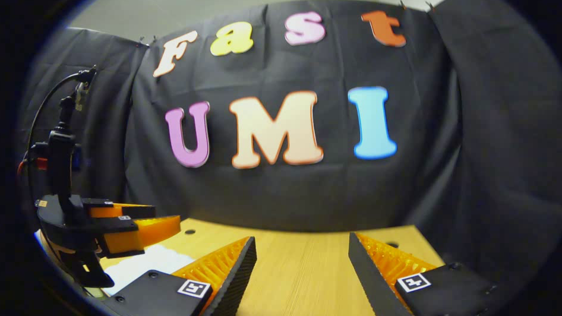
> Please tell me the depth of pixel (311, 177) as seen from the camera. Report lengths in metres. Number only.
0.758
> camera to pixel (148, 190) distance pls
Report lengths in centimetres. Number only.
90.7
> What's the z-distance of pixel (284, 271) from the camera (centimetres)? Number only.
51.4
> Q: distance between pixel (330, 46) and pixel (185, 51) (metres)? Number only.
0.801
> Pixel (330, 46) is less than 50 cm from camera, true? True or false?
false
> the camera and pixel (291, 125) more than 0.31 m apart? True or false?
true
